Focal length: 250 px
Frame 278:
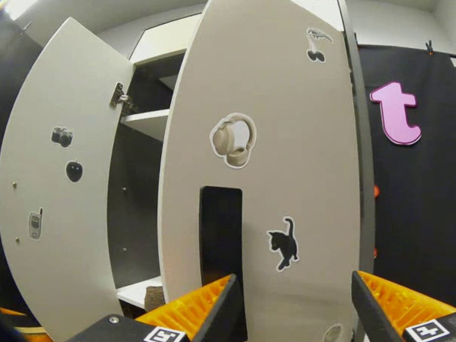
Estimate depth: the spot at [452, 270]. ~473 millimeters
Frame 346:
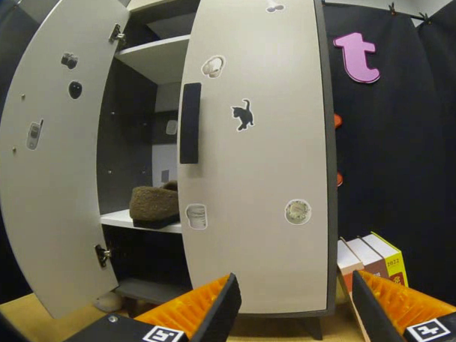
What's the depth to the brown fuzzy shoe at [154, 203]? ~451 millimeters
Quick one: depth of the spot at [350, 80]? ~777 millimeters
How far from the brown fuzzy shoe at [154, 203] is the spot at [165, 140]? ~386 millimeters
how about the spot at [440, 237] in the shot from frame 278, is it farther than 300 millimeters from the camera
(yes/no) yes
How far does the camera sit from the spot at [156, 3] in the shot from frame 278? ~1408 millimeters
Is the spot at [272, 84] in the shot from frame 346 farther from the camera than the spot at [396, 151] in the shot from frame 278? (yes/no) no
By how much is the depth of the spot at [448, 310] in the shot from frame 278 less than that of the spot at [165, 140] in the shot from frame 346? 731 millimeters
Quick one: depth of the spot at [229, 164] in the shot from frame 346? ~394 millimeters
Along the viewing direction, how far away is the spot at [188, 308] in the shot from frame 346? ~110 millimeters
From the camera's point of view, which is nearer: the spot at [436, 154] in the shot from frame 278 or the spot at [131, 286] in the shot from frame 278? the spot at [131, 286] in the shot from frame 278
